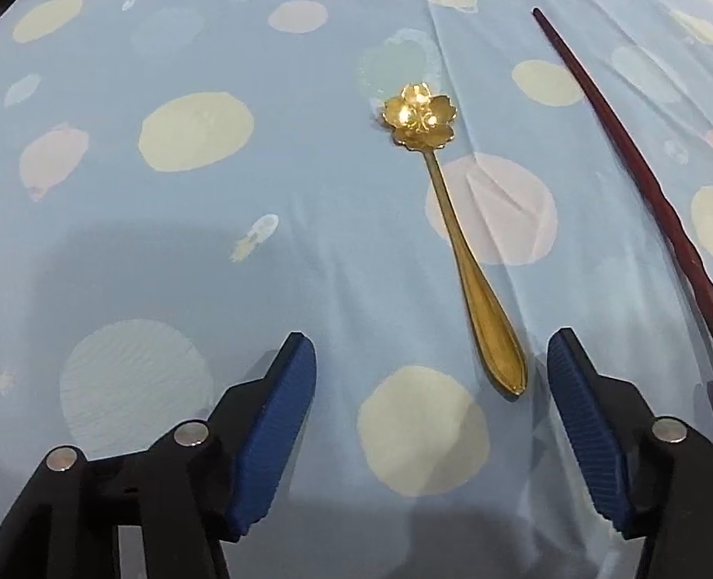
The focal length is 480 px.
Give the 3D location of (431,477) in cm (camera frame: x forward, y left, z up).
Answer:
(11.3, -1.7, -4.8)

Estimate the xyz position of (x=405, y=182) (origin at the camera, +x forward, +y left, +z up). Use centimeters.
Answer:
(15.9, -1.6, 3.6)

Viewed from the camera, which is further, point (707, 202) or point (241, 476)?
point (707, 202)

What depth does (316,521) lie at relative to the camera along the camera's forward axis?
10.7cm

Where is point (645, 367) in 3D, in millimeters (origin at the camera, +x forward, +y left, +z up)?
(124, -85, -27)

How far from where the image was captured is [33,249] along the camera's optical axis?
14.2 cm

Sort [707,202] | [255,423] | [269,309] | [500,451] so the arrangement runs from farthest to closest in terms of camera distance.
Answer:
[707,202] > [269,309] > [500,451] > [255,423]

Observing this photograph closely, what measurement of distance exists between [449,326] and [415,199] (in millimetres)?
47

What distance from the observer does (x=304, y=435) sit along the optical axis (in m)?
0.118

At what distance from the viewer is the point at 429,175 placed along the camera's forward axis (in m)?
0.161

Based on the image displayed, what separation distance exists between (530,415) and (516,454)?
0.012m

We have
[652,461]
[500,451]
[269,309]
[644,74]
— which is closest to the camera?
[652,461]

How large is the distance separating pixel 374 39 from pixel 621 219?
0.138 meters

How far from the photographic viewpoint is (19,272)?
5.44 inches

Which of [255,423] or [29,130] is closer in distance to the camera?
[255,423]

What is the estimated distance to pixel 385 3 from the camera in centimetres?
21.9

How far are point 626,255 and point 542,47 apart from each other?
127 millimetres

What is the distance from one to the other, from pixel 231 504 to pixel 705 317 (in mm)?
151

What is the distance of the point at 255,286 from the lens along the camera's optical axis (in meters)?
0.139

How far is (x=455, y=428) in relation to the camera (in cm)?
11.9

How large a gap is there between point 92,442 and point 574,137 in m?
0.201

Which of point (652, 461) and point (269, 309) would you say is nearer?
point (652, 461)

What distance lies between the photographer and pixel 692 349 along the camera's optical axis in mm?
126
